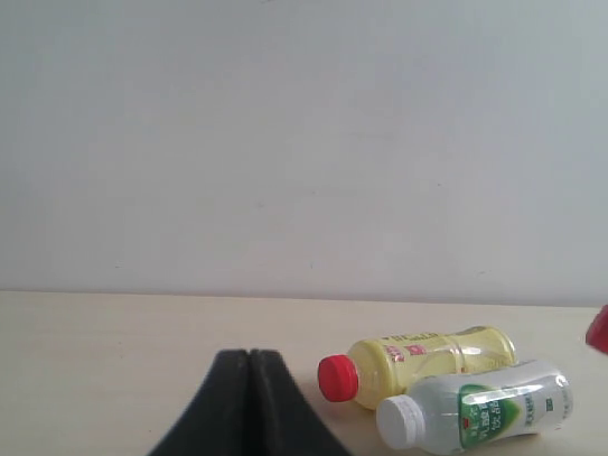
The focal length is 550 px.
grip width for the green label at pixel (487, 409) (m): 0.041
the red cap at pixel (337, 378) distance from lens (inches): 19.3
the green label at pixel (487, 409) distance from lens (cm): 44.7
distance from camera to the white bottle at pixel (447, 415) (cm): 43.6
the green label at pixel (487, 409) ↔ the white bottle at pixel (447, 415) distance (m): 0.038
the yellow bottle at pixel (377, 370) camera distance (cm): 48.9
